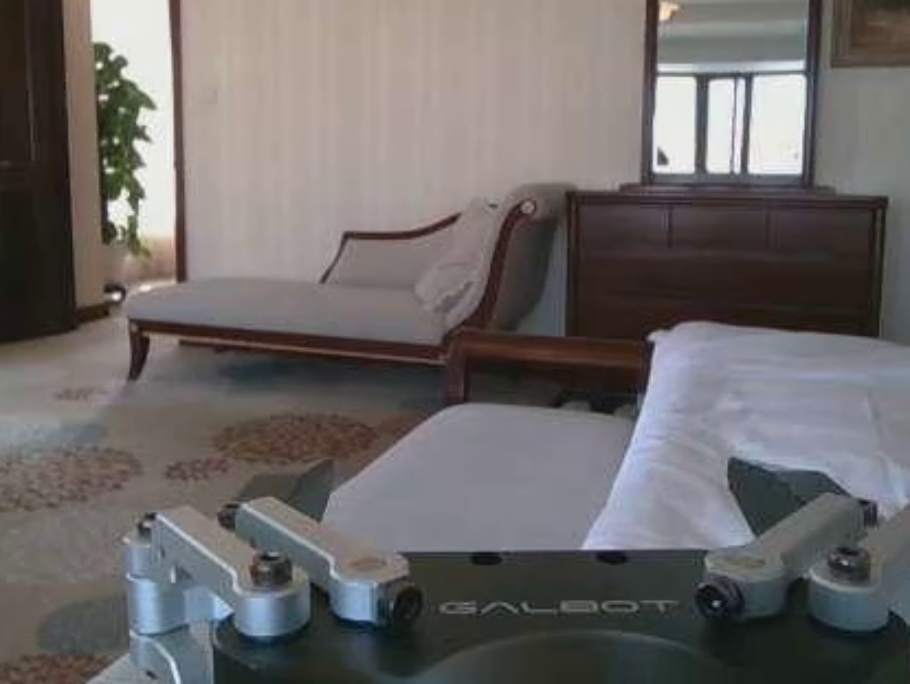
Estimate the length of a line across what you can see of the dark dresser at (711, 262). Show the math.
Real size ≈ 112.1 cm
Endpoints: (570, 262), (880, 262)
Apparent size = 880 − 570 = 310 px
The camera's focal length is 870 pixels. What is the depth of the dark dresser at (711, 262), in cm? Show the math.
Depth = focal length × real size ÷ apparent size = 870 × 112.1 ÷ 310 = 314.6 cm
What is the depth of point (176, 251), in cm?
453.1
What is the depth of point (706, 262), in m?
3.240
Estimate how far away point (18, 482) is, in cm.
258.8
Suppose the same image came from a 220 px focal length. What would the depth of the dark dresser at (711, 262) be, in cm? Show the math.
Depth = focal length × real size ÷ apparent size = 220 × 112.1 ÷ 310 = 79.6 cm
